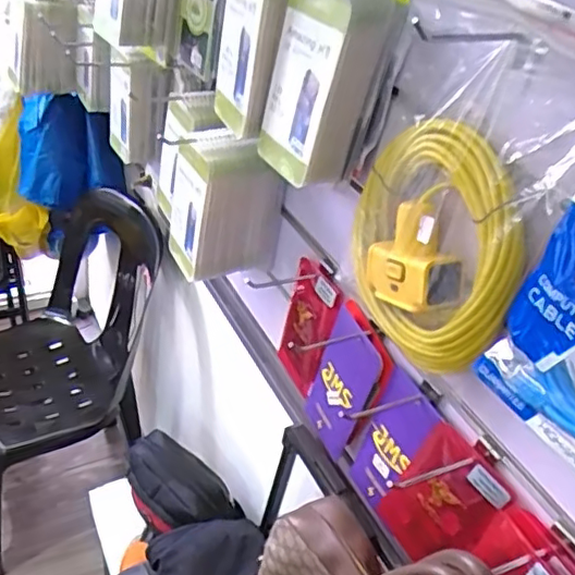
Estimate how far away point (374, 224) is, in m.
0.503
